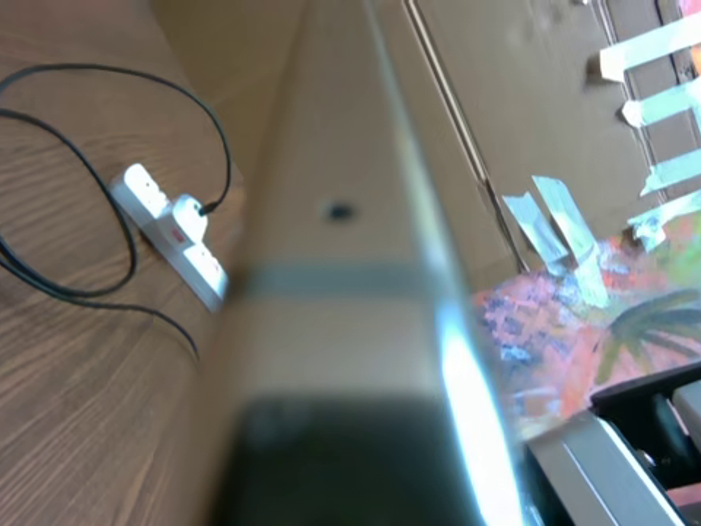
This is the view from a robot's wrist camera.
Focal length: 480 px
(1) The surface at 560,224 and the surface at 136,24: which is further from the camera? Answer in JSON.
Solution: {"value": "surface at 560,224"}
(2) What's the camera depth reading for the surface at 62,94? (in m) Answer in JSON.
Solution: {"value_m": 0.505}
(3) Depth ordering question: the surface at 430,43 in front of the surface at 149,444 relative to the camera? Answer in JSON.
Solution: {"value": false}
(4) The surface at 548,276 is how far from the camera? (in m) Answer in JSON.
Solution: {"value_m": 1.057}
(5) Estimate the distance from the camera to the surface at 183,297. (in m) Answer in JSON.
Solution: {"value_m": 0.560}
